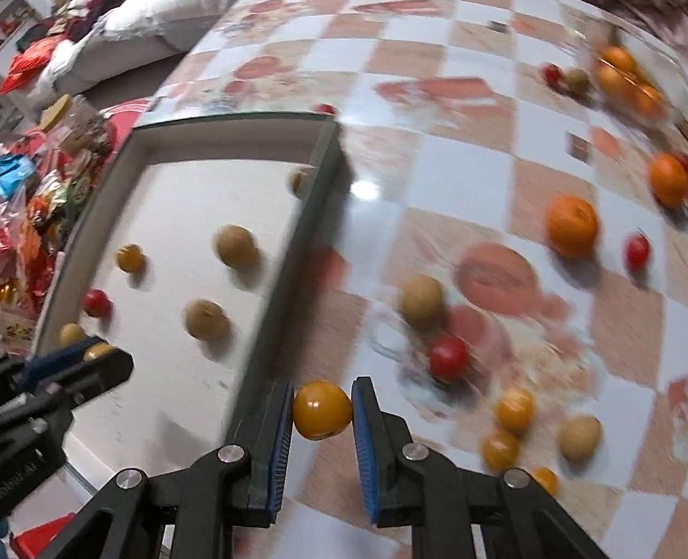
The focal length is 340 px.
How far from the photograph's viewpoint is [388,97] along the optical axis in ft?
0.787

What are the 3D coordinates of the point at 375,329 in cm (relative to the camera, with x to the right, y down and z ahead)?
(1.8, 2.7, 18.6)

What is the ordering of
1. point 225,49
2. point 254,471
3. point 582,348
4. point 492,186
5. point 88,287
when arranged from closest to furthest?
point 254,471 → point 582,348 → point 492,186 → point 88,287 → point 225,49

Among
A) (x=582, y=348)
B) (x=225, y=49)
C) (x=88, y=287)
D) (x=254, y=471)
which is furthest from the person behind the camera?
(x=225, y=49)

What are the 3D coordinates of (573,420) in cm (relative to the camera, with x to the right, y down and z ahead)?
(12.1, 7.0, 13.5)

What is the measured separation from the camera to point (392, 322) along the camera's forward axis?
0.185 m

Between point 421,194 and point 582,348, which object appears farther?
point 421,194

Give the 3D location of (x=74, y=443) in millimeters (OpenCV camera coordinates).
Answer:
(-225, 134, 191)

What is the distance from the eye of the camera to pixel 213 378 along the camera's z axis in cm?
19.0

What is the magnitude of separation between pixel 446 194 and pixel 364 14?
10.33 inches

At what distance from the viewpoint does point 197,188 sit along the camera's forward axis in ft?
0.804

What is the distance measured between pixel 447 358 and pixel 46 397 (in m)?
0.180

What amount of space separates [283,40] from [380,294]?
30.7 centimetres

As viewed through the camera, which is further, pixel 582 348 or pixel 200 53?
pixel 200 53

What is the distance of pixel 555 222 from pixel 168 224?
0.877 feet

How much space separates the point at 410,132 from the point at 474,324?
141 mm

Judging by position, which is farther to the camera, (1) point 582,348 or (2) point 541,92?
(2) point 541,92

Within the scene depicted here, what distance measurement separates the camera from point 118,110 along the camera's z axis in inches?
27.61

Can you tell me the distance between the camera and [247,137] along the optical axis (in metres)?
0.240

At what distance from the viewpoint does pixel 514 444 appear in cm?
13.7

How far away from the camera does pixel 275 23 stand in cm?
32.3

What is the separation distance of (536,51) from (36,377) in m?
0.454

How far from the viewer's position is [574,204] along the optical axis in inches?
6.13
